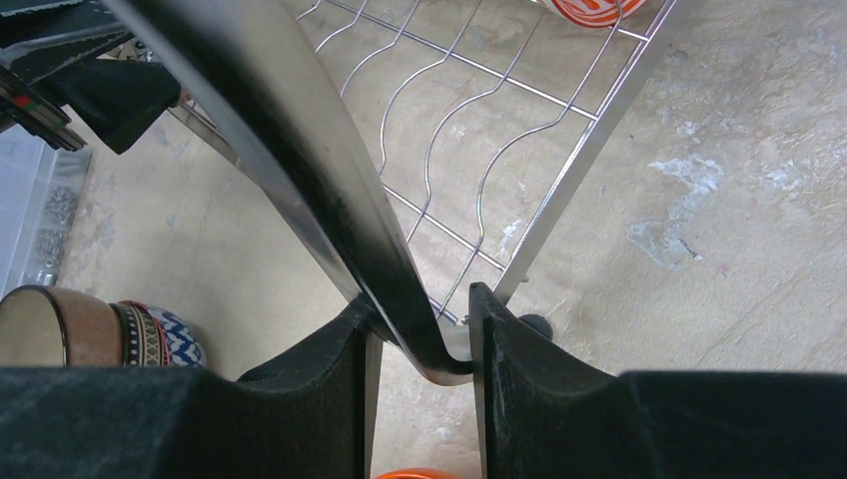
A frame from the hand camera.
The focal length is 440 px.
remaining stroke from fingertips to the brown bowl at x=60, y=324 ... 4.6 centimeters
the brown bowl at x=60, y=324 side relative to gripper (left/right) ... Left
